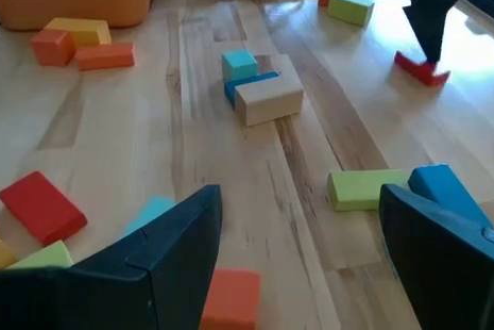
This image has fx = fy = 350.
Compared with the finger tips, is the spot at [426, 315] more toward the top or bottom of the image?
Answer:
Bottom
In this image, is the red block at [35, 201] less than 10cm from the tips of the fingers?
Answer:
No
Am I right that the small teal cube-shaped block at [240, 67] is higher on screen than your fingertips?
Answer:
Yes
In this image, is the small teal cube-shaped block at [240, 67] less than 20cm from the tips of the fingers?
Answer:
No
